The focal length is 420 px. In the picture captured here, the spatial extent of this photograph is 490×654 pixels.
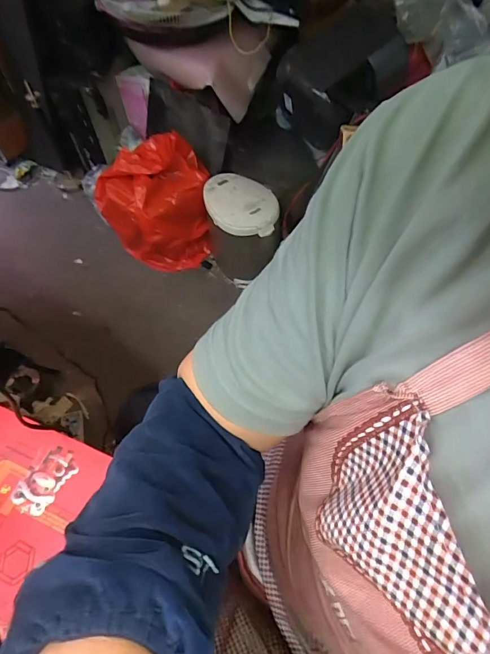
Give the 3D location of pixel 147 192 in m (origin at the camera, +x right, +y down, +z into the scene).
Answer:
(-0.323, -0.446, 1.379)

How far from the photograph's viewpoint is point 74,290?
1.57 meters

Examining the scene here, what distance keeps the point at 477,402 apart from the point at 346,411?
0.233ft

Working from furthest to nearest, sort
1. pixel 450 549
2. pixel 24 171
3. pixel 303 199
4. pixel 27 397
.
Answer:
1. pixel 24 171
2. pixel 303 199
3. pixel 27 397
4. pixel 450 549

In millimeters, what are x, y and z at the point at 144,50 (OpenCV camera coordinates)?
(-424, -1163, 1752)

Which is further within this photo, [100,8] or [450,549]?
[100,8]

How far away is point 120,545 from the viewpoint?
21.1cm

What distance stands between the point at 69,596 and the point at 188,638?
59 millimetres

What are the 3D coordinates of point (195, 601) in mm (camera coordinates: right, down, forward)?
(-24, 132, 200)

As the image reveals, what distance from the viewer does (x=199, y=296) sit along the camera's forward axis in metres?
1.49

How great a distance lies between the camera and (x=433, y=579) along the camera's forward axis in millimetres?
185

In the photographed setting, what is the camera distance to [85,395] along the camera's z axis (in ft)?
4.50

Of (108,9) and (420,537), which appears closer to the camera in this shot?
(420,537)

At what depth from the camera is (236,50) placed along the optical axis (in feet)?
5.12

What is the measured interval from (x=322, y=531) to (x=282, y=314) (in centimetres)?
13.0

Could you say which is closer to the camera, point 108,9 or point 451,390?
point 451,390

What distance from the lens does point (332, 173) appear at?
0.22 meters

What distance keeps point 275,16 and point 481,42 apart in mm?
914

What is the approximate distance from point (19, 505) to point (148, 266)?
129.0cm

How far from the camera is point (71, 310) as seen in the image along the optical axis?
155.5cm

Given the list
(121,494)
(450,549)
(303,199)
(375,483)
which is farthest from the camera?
(303,199)

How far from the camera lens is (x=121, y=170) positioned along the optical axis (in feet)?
4.62

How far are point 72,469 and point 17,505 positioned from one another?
0.166 ft
